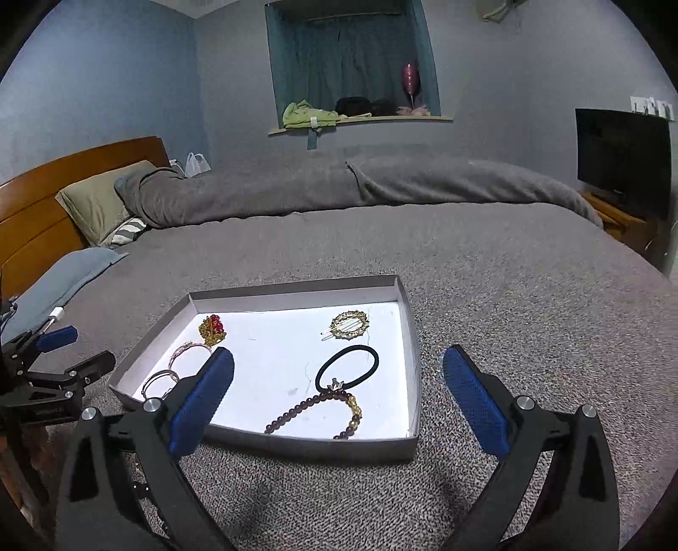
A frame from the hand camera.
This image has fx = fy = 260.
### Check whether the point at (292, 125) lies at a greater depth than the point at (158, 226).
Yes.

### Is the point at (237, 213) out past 200 cm from the camera?
No.

### Distance between the point at (393, 72) and the point at (292, 125) please
(Unit: cm) Leave out the unit.
133.9

### camera to the point at (490, 360) distance pls
(Unit: cm) Leave out the unit.
19.4

### Could you estimate how far the point at (393, 72) is from the camera in cm? Leave out the unit.
211.0

### Range to the point at (335, 123) in cm? Leave out the unit.
195.3

### Please verify whether the lens is less than 10 cm from the point at (528, 310).
No.

